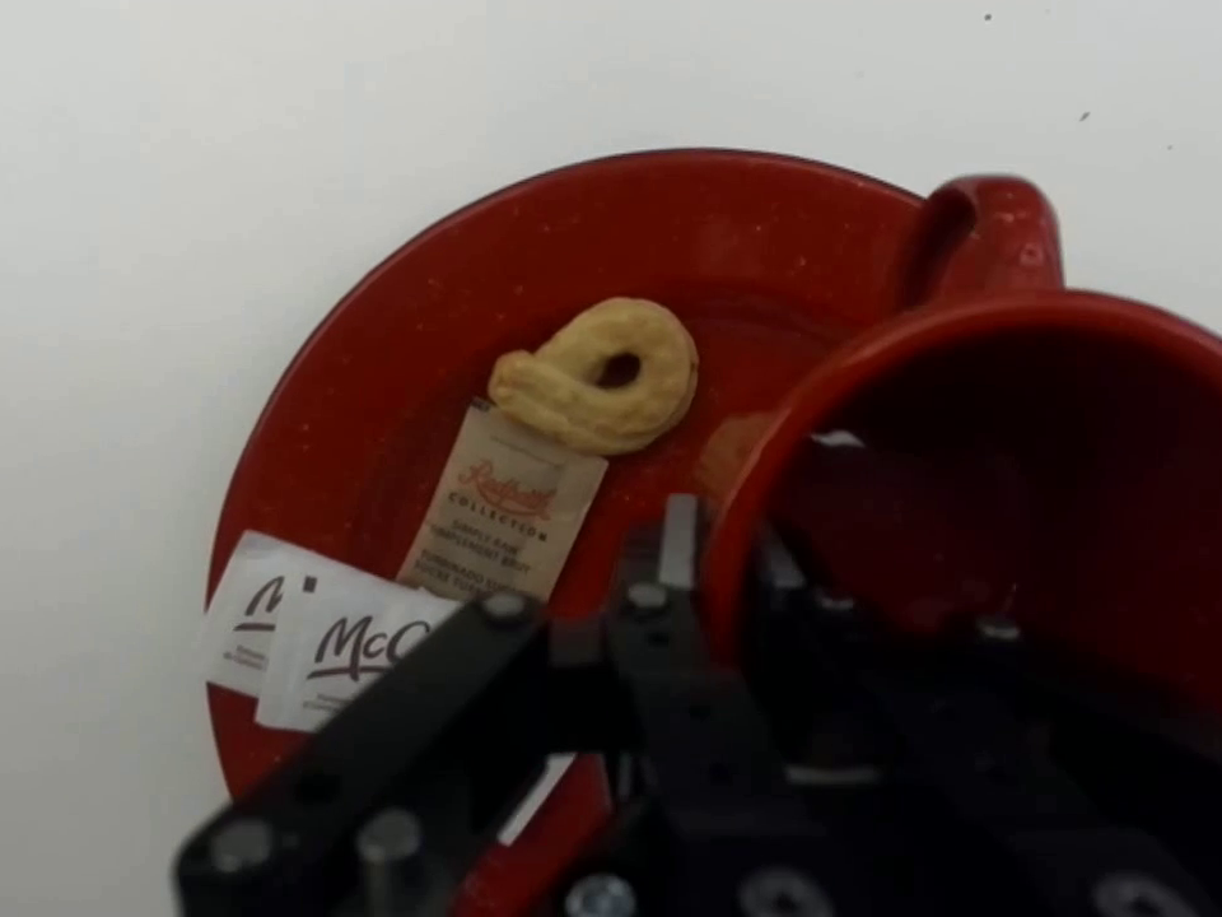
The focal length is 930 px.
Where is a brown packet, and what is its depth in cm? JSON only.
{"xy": [500, 510], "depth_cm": 26.6}
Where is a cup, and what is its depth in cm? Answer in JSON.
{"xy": [1063, 483], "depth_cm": 18.8}
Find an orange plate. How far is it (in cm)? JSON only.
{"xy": [427, 305], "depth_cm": 25.5}
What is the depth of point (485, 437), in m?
0.266
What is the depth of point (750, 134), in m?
0.262
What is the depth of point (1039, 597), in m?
0.199
